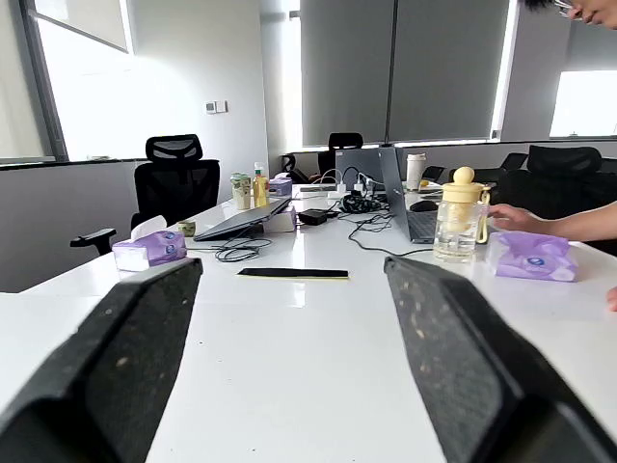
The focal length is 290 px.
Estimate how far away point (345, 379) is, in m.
0.308
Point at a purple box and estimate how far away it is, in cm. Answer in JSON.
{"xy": [519, 255], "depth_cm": 51.8}
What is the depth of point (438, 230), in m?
0.608
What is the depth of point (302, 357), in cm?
34.3
